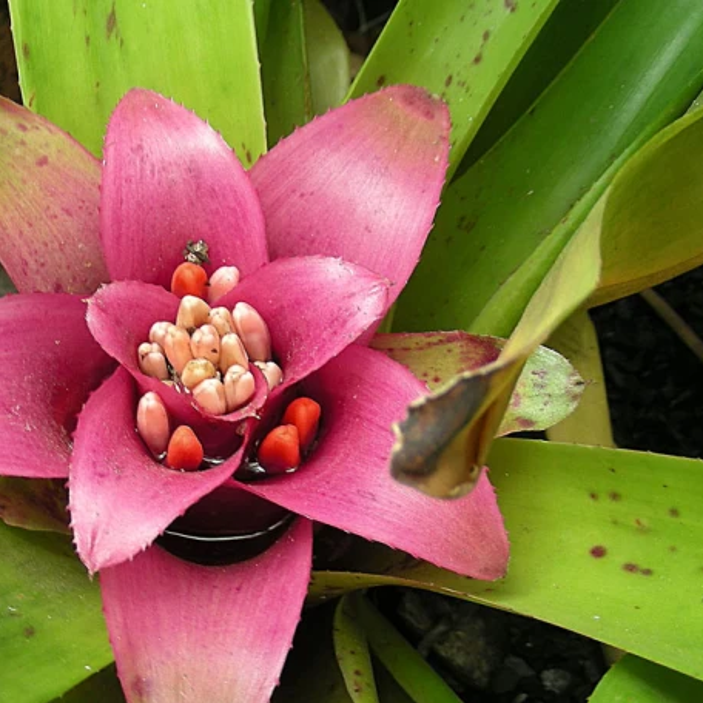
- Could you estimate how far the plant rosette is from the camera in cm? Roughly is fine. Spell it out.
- thirty-four centimetres
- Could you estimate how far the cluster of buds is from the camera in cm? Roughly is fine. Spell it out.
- thirty-four centimetres
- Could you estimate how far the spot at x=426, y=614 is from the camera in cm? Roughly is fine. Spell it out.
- forty-eight centimetres
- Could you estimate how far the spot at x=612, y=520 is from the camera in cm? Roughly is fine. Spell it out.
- thirty-six centimetres
